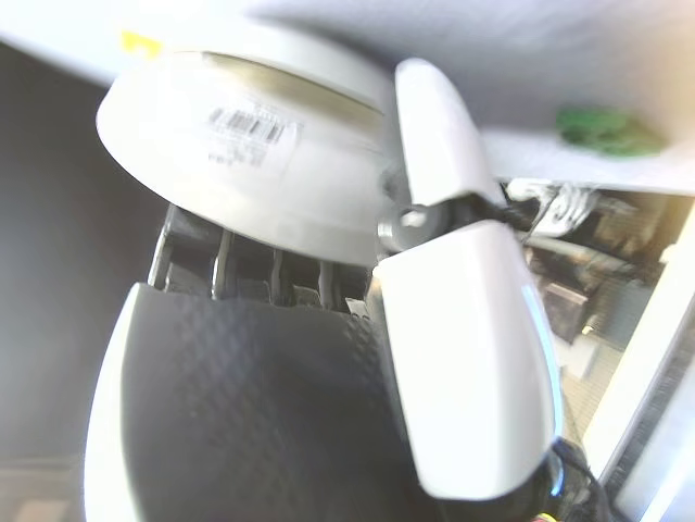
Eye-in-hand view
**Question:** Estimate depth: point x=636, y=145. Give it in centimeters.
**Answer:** 19.1 cm

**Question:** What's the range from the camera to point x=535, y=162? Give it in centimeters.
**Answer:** 31.6 cm

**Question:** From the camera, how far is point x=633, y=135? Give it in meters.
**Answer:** 0.184 m

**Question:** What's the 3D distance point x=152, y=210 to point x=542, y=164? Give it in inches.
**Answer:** 35.1 in

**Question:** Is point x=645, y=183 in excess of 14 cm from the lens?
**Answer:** Yes

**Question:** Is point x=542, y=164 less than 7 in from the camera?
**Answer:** No

